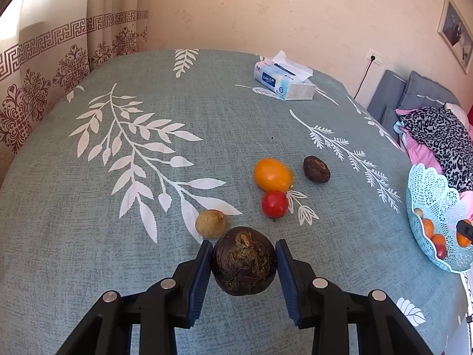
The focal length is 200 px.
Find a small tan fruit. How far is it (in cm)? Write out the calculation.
Location: (210, 223)
Endpoints: (195, 224), (227, 224)
Size in pixels = 227 - 195 = 32 px
Physical size: about 2.9 cm
Depth = focal length * physical size / size in pixels = 200 * 2.9 / 32 = 18.1 cm
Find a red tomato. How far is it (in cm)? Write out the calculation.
Location: (274, 203)
Endpoints: (274, 191), (274, 218)
Size in pixels = 218 - 191 = 27 px
Physical size: about 2.7 cm
Depth = focal length * physical size / size in pixels = 200 * 2.7 / 27 = 20.0 cm
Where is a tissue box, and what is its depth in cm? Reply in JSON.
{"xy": [284, 79], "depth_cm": 36.3}
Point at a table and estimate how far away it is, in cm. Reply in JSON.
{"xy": [115, 272], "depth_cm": 13.9}
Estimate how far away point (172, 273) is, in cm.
15.4
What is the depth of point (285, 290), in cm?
8.4
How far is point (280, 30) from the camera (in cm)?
88.5
